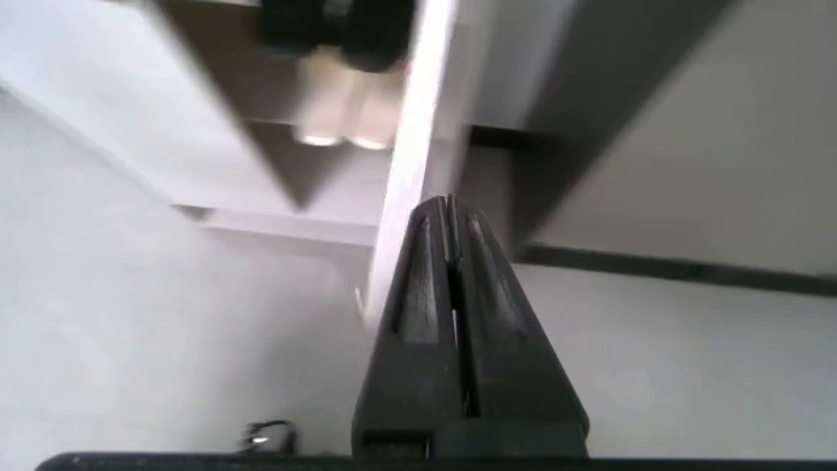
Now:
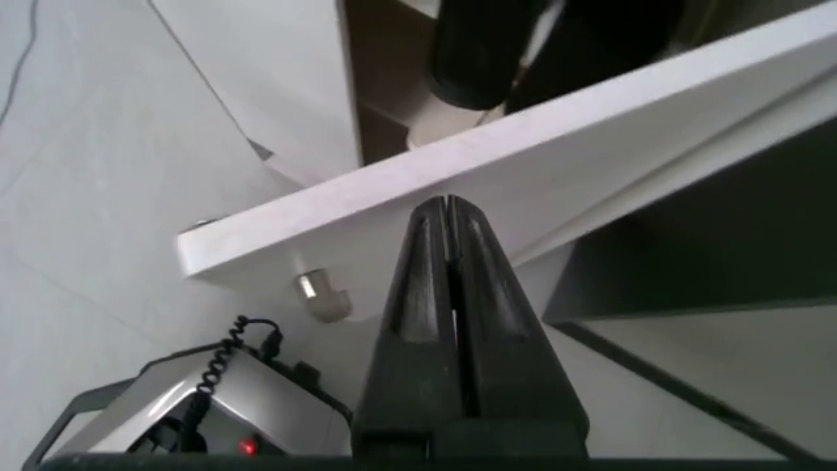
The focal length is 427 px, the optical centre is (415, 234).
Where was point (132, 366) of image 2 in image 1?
hidden
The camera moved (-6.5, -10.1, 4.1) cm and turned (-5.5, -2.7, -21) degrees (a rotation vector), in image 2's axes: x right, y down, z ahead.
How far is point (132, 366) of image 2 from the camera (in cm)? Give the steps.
Same point in image 1: hidden, so can't triangulate
Estimated depth ≈ 82.6 cm
